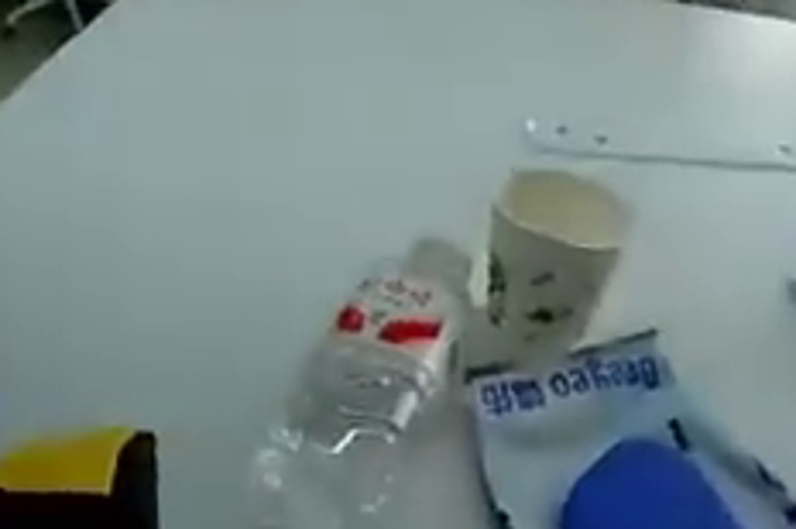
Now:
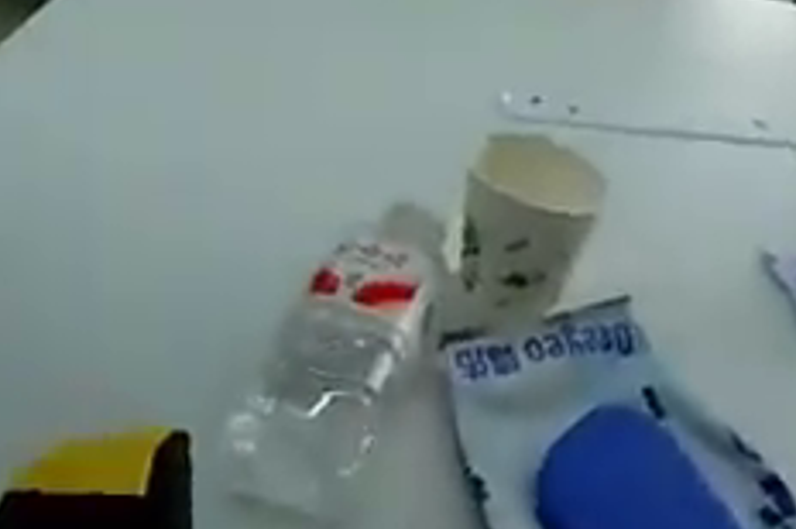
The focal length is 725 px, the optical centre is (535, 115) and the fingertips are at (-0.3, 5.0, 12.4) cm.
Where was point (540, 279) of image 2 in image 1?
[566, 314]
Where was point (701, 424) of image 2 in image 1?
[727, 455]
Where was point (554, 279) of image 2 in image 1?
[580, 314]
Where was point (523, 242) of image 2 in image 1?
[548, 276]
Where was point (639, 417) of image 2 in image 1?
[665, 449]
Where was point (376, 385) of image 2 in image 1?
[401, 423]
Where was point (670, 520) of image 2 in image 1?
out of view
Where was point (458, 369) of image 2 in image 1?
[483, 404]
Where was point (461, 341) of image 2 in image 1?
[486, 376]
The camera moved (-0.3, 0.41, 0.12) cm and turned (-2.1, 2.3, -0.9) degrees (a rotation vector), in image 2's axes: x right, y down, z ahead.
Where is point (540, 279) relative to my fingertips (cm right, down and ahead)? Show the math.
Same point in image 1: (566, 314)
Lens distortion: small
Corrected for the turn = (566, 314) rotated by (2.1, -2.3, 0.9) degrees = (534, 286)
Parallax in y = 286 − 279 = 7 px, too small to triangulate
Estimated depth ≈ 33.1 cm
Right of the camera = (x − centre x) × depth / focal length = (540 − 535) × 33.1 / 725 = 0.2 cm
Down from the camera = (y − centre y) × depth / focal length = (279 − 115) × 33.1 / 725 = 7.5 cm
Offset = (right, down, depth) − fingertips = (0.2, 7.5, 33.1) − (-0.3, 5.0, 12.4) = (0.5, 2.5, 20.7) cm
Would the fingertips close on that exact spot? no
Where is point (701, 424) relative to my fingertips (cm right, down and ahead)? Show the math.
Same point in image 1: (727, 455)
Lens distortion: too large to triangulate
Estimated depth ≈ 30.1 cm
Right of the camera ≈ 7.5 cm
Down from the camera ≈ 14.0 cm
Offset = (right, down, depth) − fingertips = (7.5, 14.0, 30.1) − (-0.3, 5.0, 12.4) = (7.8, 9.0, 17.7) cm
Would the fingertips close on that exact spot? no
